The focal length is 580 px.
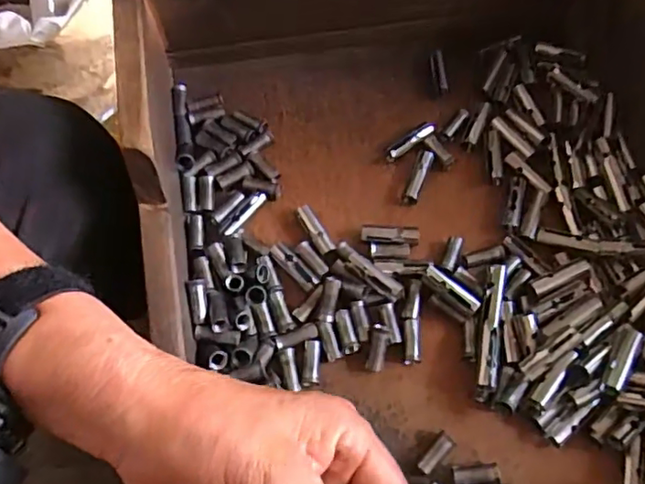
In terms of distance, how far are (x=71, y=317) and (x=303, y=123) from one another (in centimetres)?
25.2

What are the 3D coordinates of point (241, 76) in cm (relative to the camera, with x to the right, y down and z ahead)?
(-6.5, -13.2, 46.5)

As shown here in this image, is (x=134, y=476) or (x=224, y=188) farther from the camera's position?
(x=224, y=188)

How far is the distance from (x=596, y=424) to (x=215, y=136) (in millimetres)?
297

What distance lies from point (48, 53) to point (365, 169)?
298mm

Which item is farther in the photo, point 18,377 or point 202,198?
point 202,198

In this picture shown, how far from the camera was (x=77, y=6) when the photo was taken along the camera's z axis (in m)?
0.528

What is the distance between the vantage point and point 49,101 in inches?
14.10

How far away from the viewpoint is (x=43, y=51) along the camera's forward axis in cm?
49.6

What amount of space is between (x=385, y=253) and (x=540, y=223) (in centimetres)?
10.3

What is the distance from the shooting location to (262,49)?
439 mm

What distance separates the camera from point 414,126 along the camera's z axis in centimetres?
40.7

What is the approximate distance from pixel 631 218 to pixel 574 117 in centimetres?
8.6

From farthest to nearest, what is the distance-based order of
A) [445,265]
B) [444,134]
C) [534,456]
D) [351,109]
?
[351,109], [444,134], [445,265], [534,456]

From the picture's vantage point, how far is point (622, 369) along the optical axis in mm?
309

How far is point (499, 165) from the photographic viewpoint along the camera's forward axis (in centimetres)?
39.9

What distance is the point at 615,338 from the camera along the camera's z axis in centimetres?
32.5

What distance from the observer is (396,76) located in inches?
17.67

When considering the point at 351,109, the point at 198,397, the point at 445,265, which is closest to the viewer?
the point at 198,397

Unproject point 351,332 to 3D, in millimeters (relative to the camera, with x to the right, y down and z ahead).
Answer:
(17, 54, 343)

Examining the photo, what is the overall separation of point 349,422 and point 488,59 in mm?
314

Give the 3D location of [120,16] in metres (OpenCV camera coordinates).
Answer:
(-0.116, -0.130, 0.338)

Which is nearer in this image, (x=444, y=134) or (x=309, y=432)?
(x=309, y=432)
